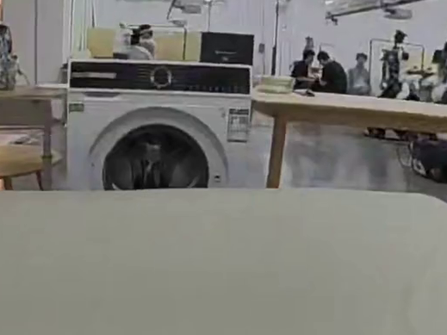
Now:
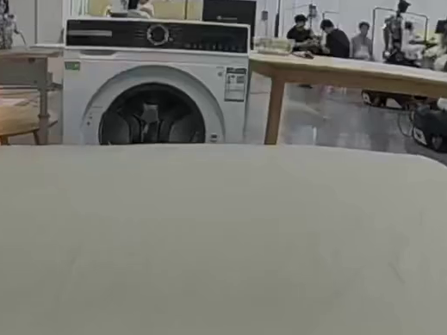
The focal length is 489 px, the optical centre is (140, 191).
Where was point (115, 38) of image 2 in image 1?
[119, 80]
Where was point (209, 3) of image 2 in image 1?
[207, 38]
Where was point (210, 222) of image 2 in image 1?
[221, 273]
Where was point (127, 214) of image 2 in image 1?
[138, 265]
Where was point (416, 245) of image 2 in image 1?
[423, 291]
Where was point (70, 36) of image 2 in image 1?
[73, 78]
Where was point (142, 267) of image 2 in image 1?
[157, 322]
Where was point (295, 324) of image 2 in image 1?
out of view
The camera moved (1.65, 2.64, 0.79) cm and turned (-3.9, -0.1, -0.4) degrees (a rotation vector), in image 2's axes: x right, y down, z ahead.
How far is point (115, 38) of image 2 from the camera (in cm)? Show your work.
In image 1: (119, 80)
Lens distortion: too large to triangulate
Depth ≈ 147.3 cm
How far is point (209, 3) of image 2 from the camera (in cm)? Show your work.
In image 1: (207, 38)
Lens distortion: too large to triangulate
Depth ≈ 755.2 cm
